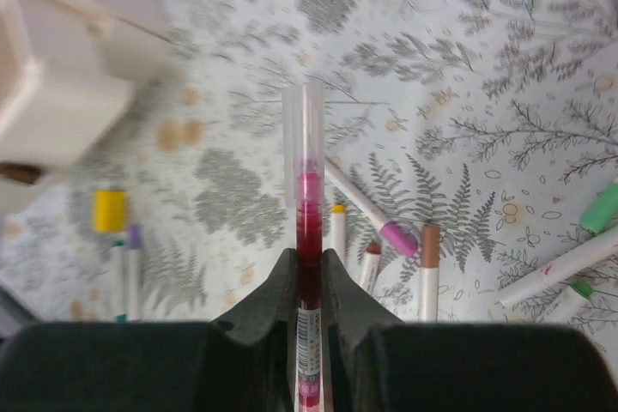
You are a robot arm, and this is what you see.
(1) What horizontal direction, left or right, takes the yellow block at (107, 199) to the brown end cap at (431, 231) in this picture?
Solution: right
(2) Is the yellow block at (107, 199) closer to the camera than the brown end cap at (431, 231)? Answer closer if so, farther if not.
Solution: farther
